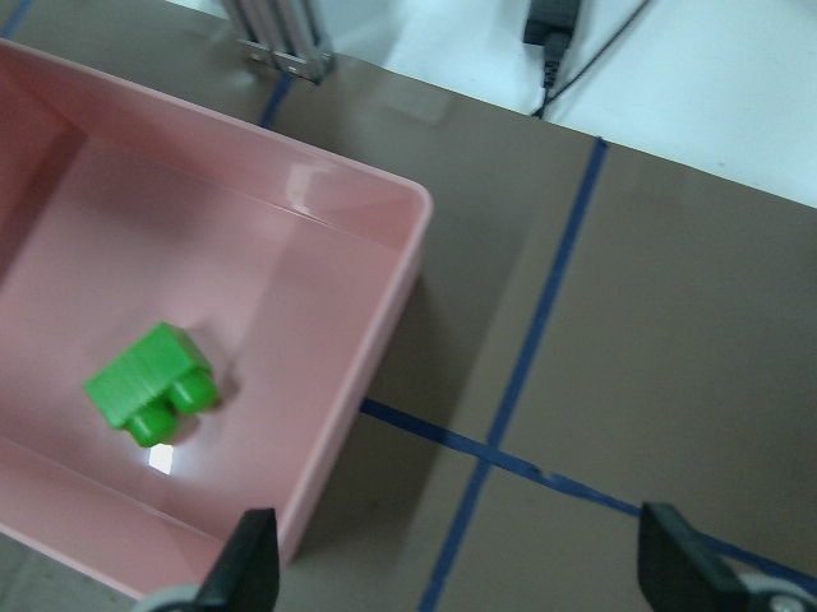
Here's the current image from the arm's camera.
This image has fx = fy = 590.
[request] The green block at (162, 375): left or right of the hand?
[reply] left
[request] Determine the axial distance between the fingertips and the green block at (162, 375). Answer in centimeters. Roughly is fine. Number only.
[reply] 20
